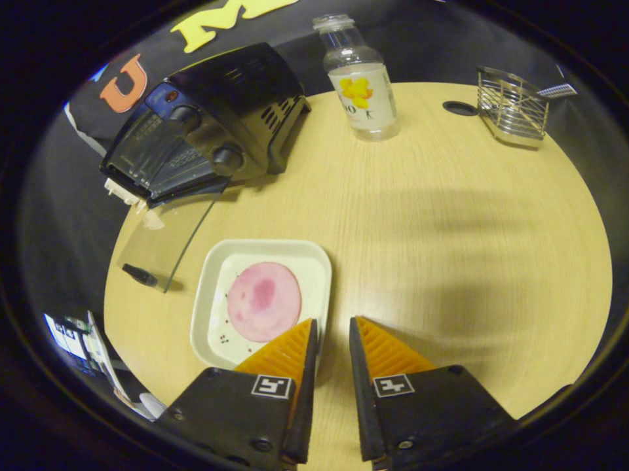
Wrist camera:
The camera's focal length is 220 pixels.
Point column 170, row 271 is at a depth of 26.8 cm.
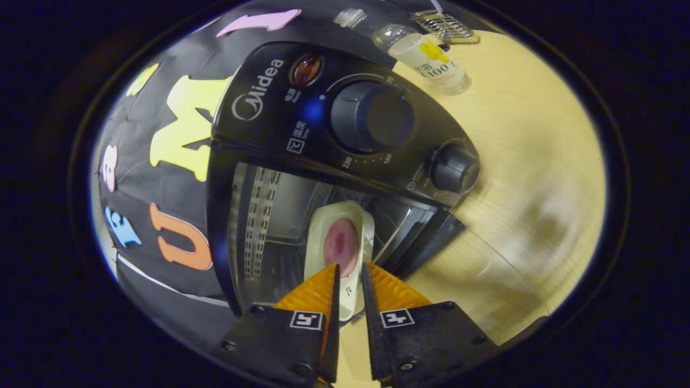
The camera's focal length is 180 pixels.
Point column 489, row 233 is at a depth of 11.7 cm.
